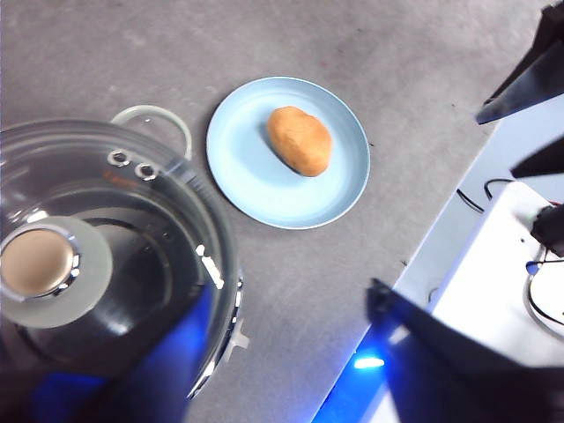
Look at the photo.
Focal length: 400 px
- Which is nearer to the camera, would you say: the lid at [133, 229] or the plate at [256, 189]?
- The lid is nearer the lens.
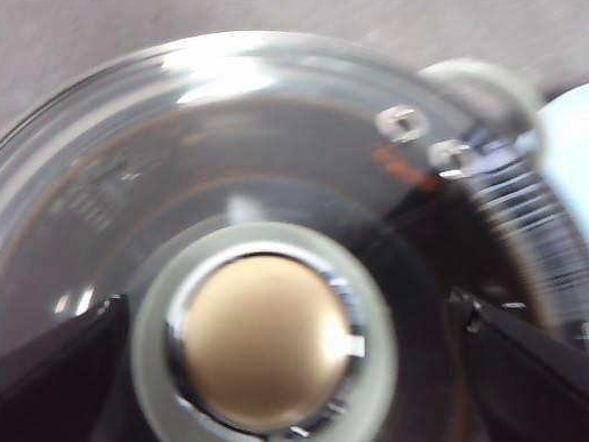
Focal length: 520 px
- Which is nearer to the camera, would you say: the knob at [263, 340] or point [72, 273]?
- The knob at [263, 340] is nearer the lens.
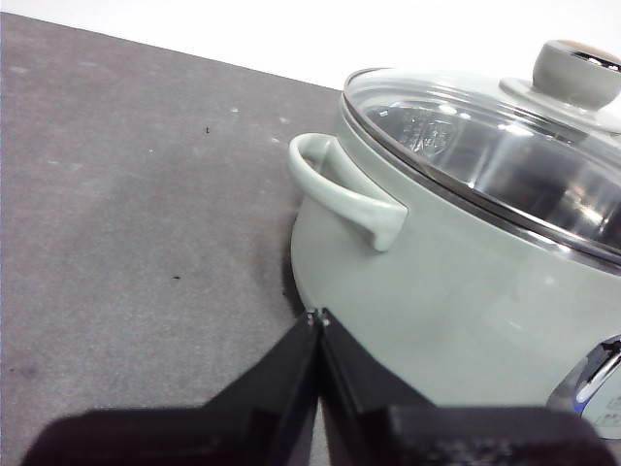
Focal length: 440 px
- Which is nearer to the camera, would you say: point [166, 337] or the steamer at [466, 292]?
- The steamer at [466, 292] is nearer the lens.
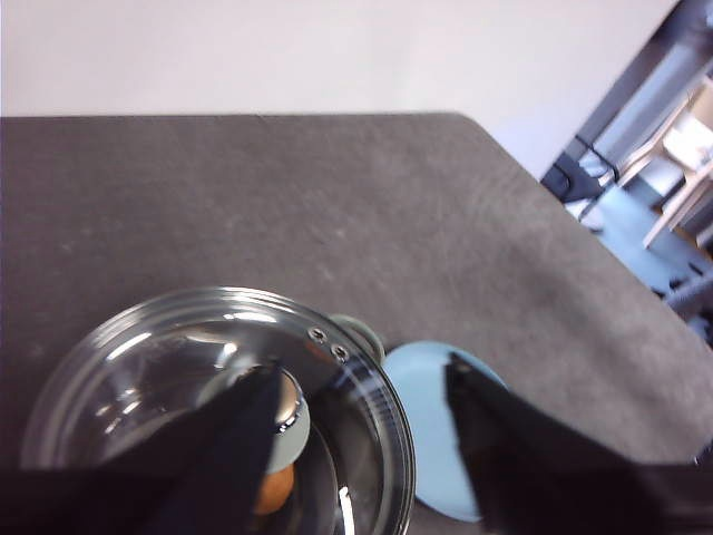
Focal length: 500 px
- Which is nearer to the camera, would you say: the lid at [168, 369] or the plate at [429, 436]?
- The lid is nearer the lens.
